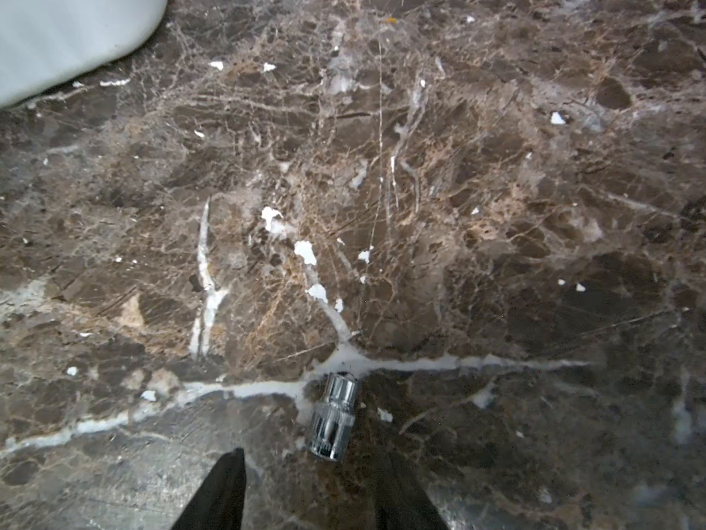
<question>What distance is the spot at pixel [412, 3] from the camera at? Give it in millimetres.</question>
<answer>192</answer>
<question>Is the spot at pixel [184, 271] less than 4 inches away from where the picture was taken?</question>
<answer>nope</answer>
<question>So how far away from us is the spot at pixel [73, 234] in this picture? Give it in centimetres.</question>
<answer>14.7</answer>
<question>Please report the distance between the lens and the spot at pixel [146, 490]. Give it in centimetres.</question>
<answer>12.5</answer>
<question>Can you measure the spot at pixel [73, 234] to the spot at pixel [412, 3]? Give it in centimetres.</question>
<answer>21.6</answer>
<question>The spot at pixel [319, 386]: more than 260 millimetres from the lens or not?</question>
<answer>nope</answer>
